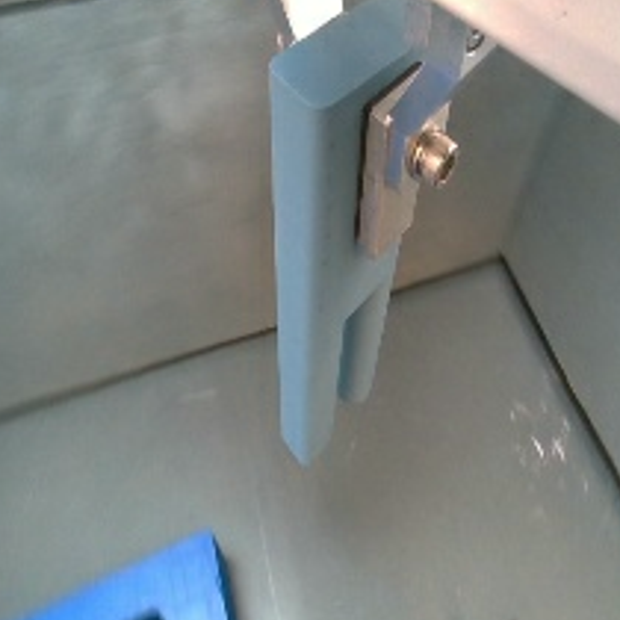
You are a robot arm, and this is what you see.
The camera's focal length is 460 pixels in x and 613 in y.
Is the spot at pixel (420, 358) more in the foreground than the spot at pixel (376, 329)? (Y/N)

N.

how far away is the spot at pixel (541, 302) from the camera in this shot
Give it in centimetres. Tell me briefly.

Approximately 38.1 cm.

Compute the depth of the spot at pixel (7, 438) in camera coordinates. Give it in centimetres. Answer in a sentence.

Its depth is about 35.5 cm.

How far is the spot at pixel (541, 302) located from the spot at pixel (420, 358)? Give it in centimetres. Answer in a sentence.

My estimate is 10.9 cm.

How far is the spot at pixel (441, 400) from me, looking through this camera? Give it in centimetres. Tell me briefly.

36.2 cm or so.

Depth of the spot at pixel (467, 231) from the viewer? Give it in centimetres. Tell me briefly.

Estimated at 40.4 cm.

